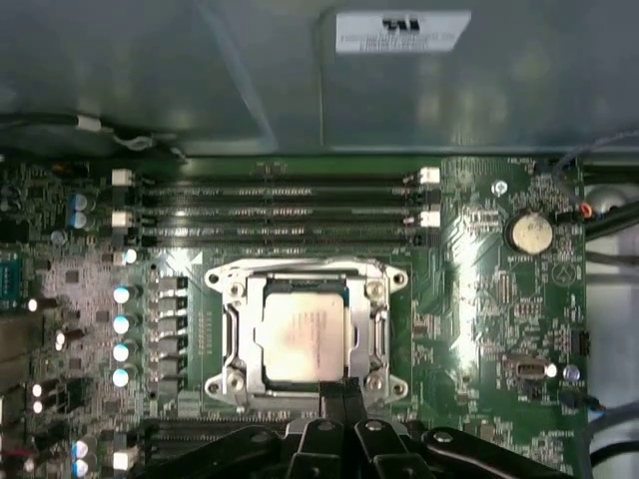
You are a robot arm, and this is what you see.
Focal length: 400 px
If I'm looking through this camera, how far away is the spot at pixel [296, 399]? 198 millimeters
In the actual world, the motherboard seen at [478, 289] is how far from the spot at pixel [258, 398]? 125 millimeters
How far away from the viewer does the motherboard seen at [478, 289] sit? 201 millimeters
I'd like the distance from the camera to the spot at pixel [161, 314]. 200 millimeters
